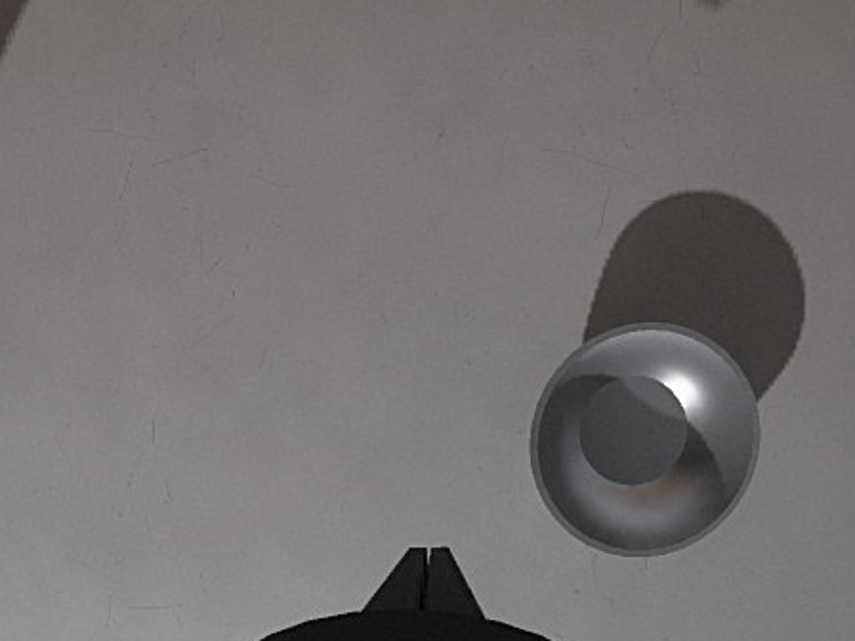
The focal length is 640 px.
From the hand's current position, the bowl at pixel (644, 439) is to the right.
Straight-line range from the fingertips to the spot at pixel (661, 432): 5.6 inches.
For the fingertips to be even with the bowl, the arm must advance 4.1 inches.
